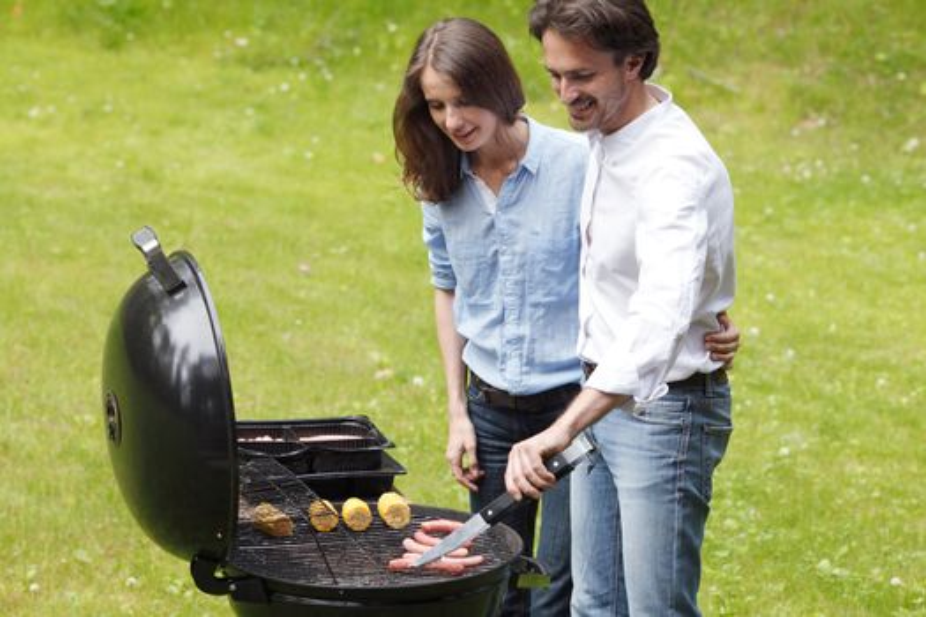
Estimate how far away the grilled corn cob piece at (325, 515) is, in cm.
375.8
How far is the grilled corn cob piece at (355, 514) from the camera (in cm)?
379.9
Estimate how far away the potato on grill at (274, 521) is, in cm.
367.4
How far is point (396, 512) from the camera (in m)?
3.842
